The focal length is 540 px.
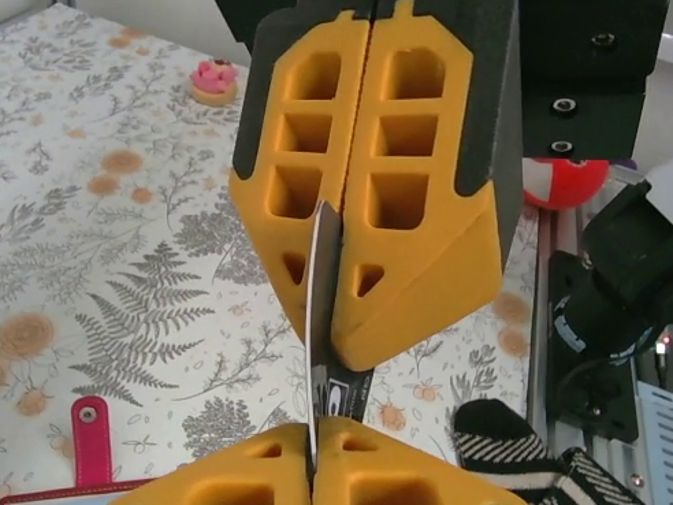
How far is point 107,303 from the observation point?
0.414 meters

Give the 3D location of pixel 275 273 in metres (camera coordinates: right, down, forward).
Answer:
(-0.012, 0.004, 0.101)

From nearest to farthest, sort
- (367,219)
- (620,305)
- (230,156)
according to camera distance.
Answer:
(367,219)
(620,305)
(230,156)

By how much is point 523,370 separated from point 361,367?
39.4cm

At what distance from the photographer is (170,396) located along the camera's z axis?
0.374 metres

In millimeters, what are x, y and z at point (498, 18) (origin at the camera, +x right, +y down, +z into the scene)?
(28, -41, 95)

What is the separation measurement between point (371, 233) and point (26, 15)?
80.3 centimetres

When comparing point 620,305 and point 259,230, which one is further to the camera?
point 620,305

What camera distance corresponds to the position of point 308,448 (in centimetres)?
7.9

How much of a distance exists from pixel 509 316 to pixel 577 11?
0.411 meters

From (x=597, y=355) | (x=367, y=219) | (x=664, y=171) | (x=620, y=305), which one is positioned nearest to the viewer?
(x=367, y=219)

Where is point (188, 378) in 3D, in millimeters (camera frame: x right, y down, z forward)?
(-108, 92, 386)

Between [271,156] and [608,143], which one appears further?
[608,143]

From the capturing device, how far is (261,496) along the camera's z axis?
0.071m

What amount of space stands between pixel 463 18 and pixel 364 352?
0.063 meters

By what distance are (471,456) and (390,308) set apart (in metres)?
0.334

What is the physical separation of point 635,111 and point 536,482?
318 mm

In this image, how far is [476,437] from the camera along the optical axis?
0.397 meters

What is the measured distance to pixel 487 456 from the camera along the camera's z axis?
15.25 inches

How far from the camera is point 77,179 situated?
50.1 centimetres

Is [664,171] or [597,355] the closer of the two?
[664,171]

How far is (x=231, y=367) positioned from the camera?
400 mm

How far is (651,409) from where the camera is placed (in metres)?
0.460
